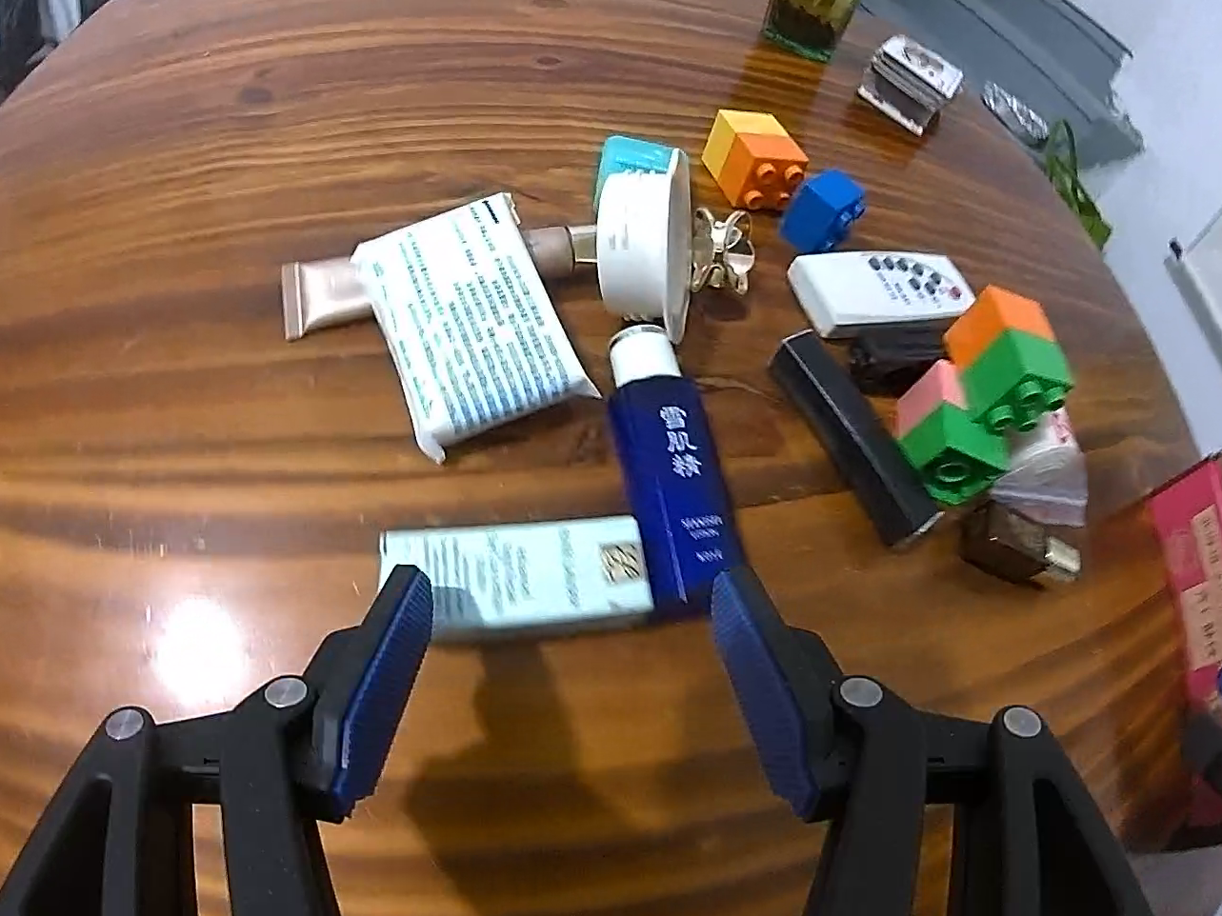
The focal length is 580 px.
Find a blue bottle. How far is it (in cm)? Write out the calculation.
Pixel: (680, 502)
Endpoints: (624, 480), (717, 456)
Size in the image = sqrt((717 - 624)^2 + (480 - 456)^2) = 96 px
Real size ≈ 2.7 cm
Distance from the camera = focal length * real size / size in the image = 580 * 2.7 / 96 = 16.3 cm
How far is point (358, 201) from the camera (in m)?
0.222
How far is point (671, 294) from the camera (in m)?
0.172
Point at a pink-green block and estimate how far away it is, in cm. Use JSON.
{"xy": [939, 386], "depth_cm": 17.6}
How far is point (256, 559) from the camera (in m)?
0.149
